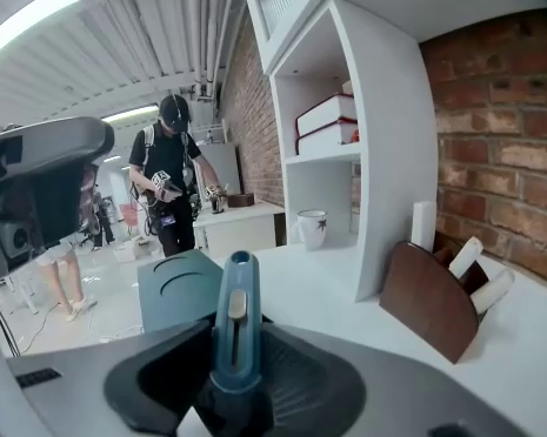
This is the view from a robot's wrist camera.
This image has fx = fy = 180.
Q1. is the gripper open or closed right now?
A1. closed around an object

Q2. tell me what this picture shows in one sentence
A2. a gripper holds a blue utility knife near a white counter with a shelf, a mug and a brown holder with white handles, while a person in a black cap and dark clothes stands in the background by a brick wall.

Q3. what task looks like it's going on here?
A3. the gripper seems to be picking up or moving a blue utility knife over a white counter.

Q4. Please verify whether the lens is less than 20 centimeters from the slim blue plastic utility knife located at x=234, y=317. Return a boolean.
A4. True

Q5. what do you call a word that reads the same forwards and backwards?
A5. it's called a palindrome, like 'level'.

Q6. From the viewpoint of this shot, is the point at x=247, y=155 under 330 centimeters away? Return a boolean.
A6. True

